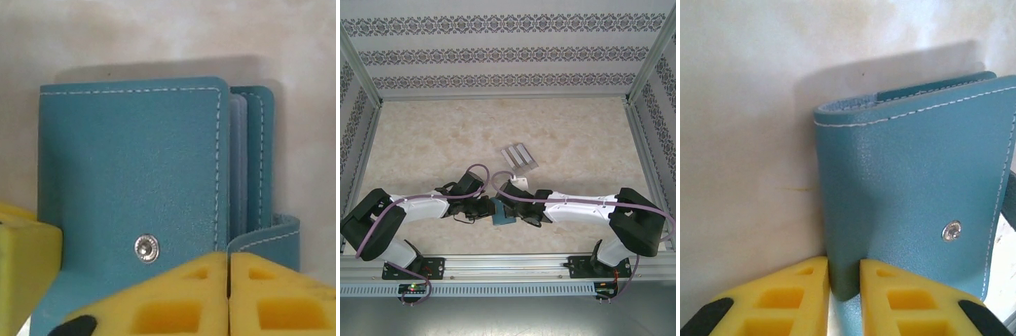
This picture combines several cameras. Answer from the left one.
Operator: How far off is the card holder at 126,158 from the hand's fingertips? Tell me briefly.
Robot: Close to 51 mm.
